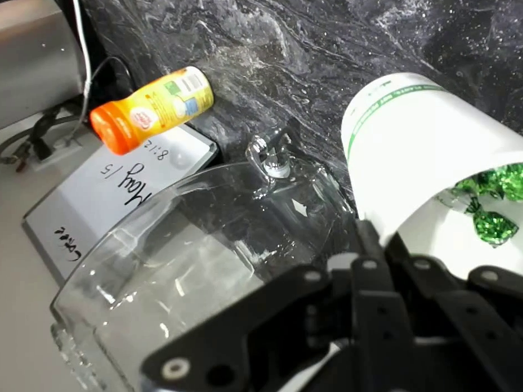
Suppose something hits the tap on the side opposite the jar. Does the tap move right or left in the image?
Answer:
Left.
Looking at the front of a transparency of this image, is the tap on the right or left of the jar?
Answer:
Right.
